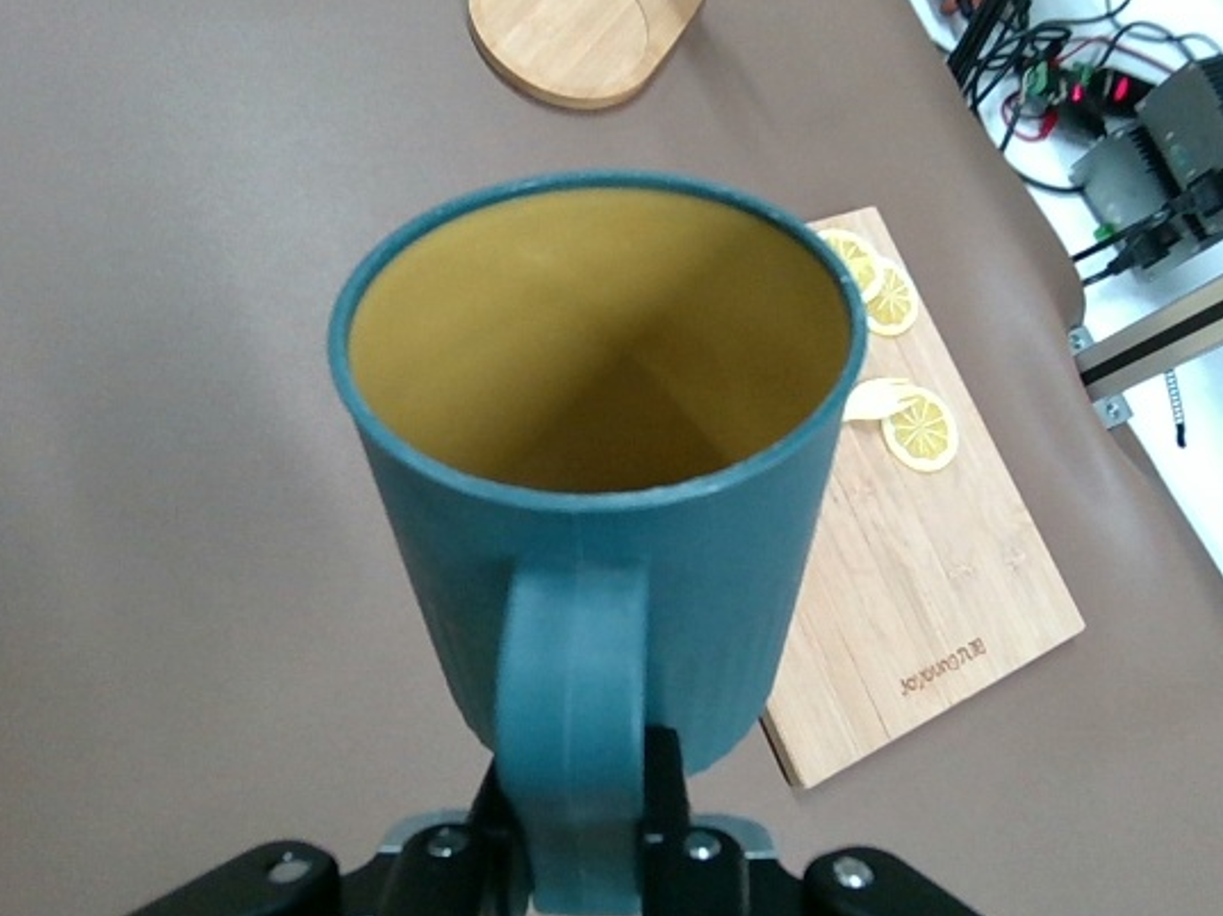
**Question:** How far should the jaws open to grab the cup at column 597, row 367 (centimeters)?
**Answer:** Approximately 6.8 centimeters.

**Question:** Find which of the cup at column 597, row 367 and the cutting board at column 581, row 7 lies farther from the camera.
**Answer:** The cutting board.

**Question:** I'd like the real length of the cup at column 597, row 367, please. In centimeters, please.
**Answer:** Approximately 10.7 centimeters.

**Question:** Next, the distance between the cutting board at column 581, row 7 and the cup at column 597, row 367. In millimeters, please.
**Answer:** Approximately 531 millimeters.

